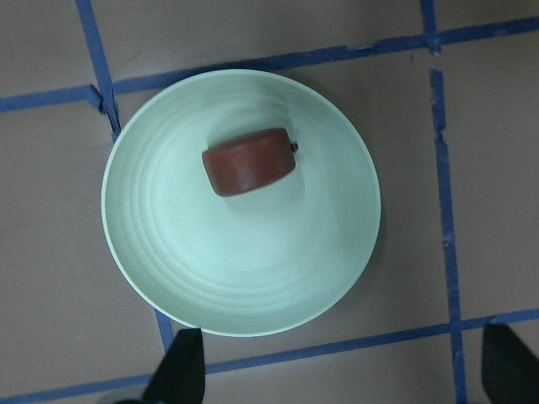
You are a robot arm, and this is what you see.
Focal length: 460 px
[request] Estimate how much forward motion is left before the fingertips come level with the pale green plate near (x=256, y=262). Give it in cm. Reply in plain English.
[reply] Something like 20 centimeters.
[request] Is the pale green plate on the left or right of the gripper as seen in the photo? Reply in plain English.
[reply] Going by the photo, left.
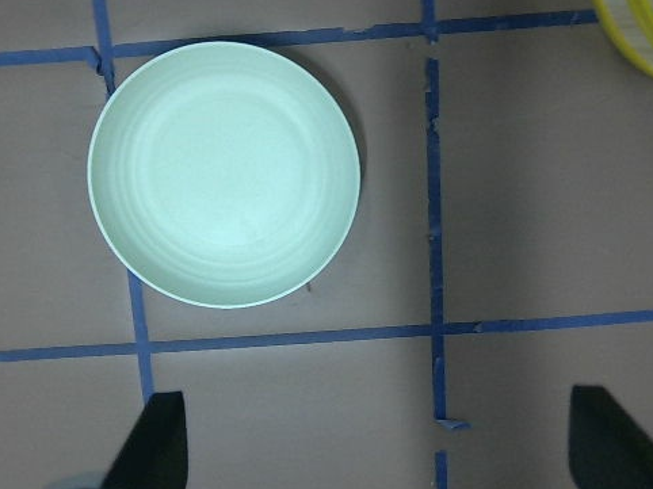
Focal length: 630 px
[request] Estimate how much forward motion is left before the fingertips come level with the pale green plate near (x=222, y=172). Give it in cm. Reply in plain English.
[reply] Something like 33 centimeters.
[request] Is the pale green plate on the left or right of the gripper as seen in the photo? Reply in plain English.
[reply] Going by the photo, left.
